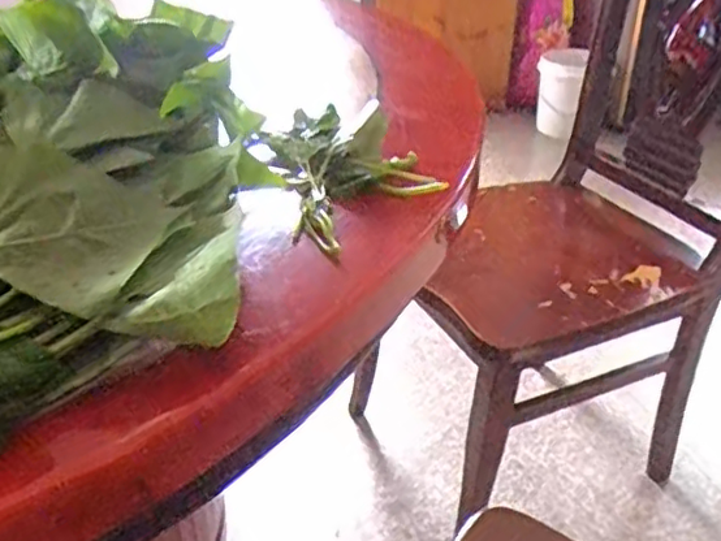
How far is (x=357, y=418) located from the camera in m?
1.381

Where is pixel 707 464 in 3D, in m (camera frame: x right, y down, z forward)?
(0.602, 0.338, 1.300)

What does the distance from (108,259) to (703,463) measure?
124.9cm

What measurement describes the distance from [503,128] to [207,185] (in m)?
2.192

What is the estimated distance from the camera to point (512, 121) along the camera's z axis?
2451 millimetres

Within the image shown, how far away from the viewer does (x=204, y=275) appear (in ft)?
1.024

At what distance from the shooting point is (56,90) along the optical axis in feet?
1.214

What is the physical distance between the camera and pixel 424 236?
446mm

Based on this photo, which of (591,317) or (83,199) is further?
(591,317)

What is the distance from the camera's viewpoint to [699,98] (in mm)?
1066

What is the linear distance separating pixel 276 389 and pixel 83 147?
0.483 ft

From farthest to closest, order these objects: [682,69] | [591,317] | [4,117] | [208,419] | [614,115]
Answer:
1. [614,115]
2. [682,69]
3. [591,317]
4. [4,117]
5. [208,419]

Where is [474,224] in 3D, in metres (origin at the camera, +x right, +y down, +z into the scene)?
(0.175, -0.071, 1.148)

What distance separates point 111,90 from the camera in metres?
0.365

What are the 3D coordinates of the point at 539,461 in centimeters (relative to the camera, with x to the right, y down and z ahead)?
(31.5, 33.6, 131.9)

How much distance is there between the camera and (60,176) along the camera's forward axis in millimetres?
341

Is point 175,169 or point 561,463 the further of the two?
point 561,463

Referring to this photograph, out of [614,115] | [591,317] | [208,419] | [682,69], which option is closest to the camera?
[208,419]

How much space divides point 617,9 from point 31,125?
3.376ft

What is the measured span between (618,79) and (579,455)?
0.650m

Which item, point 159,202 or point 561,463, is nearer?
point 159,202

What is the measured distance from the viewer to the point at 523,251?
114.5 centimetres

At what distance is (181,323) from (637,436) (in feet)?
3.972
